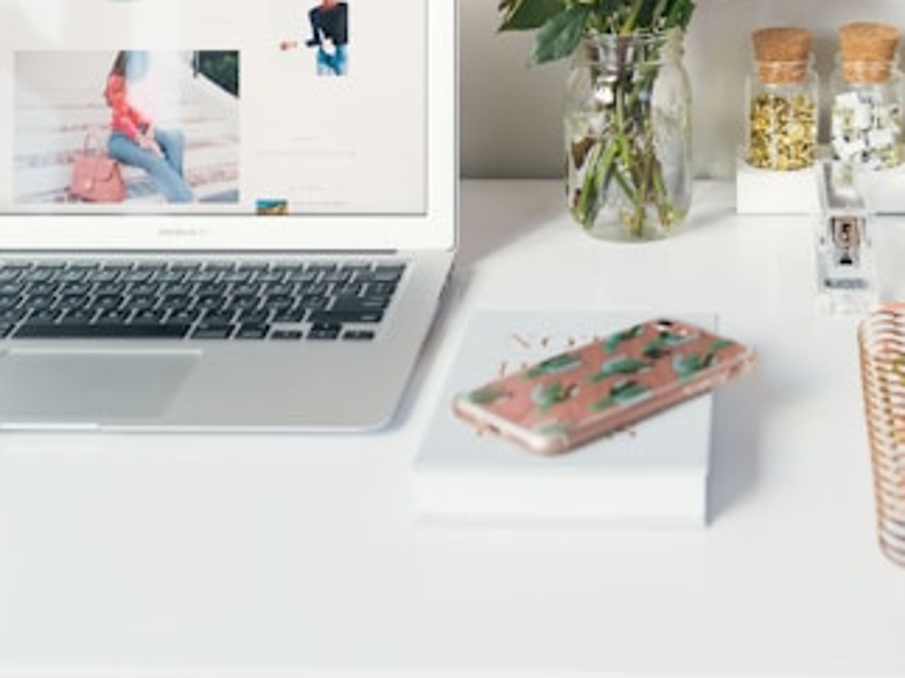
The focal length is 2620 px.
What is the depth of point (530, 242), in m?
1.637
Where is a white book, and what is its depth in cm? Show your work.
Pixel: (567, 477)
Opposite edges: (432, 416), (707, 472)
Size in the image = √((707 − 432)² + (472 − 416)²) = 281 px
True size ≈ 13.5 cm
Depth = focal length × true size ÷ size in the image = 2620 × 13.5 ÷ 281 = 125.9 cm
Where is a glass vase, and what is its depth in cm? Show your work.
Pixel: (629, 135)
Opposite edges: (629, 35), (629, 239)
Size in the image = 239 − 35 = 204 px
True size ≈ 12.7 cm
Depth = focal length × true size ÷ size in the image = 2620 × 12.7 ÷ 204 = 163.1 cm
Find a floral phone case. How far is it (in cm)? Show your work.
Pixel: (603, 385)
Opposite edges: (458, 416), (749, 348)
Size in the image = √((749 − 458)² + (416 − 348)²) = 299 px
True size ≈ 15.1 cm
Depth = focal length × true size ÷ size in the image = 2620 × 15.1 ÷ 299 = 132.3 cm
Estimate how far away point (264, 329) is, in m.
1.454
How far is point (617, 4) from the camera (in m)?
1.607
